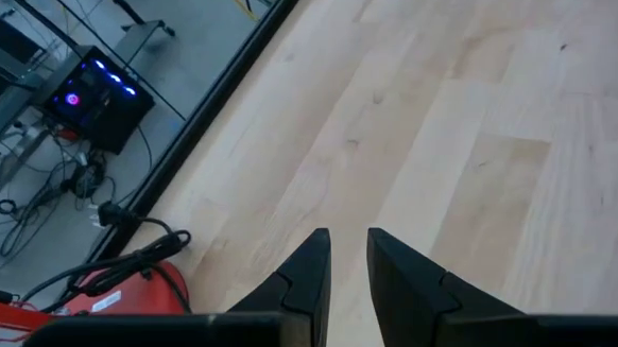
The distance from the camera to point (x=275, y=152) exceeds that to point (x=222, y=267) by 0.05 m.
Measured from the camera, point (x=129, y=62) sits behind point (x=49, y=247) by 0.75 m.
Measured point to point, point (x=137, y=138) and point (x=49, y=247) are 0.84 m apart.
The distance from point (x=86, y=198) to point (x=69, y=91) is 0.66 m.
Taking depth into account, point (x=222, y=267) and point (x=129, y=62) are 3.04 m apart.
